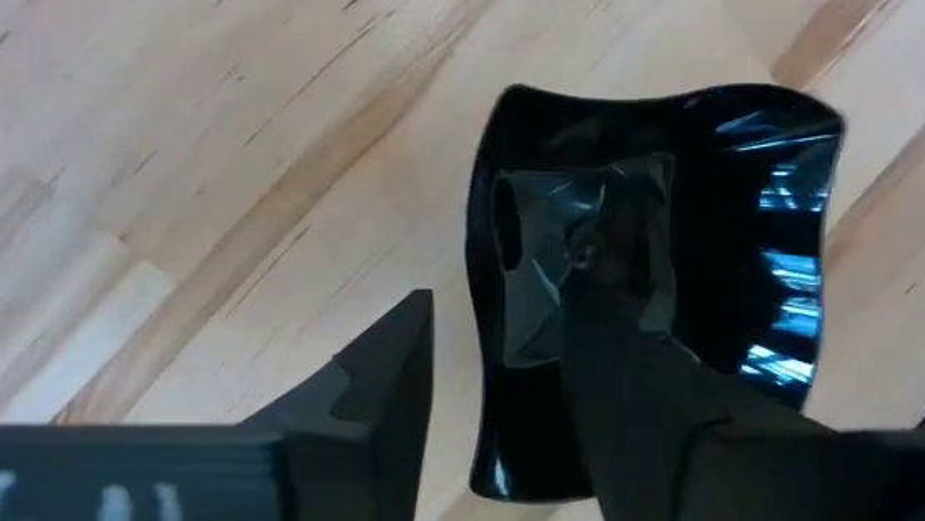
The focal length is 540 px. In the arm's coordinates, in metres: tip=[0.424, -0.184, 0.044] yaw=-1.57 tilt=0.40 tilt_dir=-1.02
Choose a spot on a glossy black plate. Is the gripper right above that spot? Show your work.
Glossy black plate: at (682, 210)
Where the gripper would land: (506, 319)
Gap right in the picture ≈ 0.045 m
Gap up in the picture ≈ 0.021 m
Picture right, in the arm's axes = (cos(yaw), sin(yaw)) = (cos(-1.57), sin(-1.57)) = (0.001, -1.000)
Picture up, in the arm's axes = (-sin(yaw), cos(yaw)) = (1.000, 0.001)
Move = gap right · picture right + gap up · picture up = 0.045 · (0.001, -1.000) + 0.021 · (1.000, 0.001) = (0.021, -0.045) m
Goal = tip + move = (0.424, -0.184) + (0.021, -0.045) = (0.445, -0.229) m
Length of the move = √(0.021² + (-0.045)²) = 0.050 m
Lined up (within 0.02 m)? 0.050 ≥ 0.02, so no
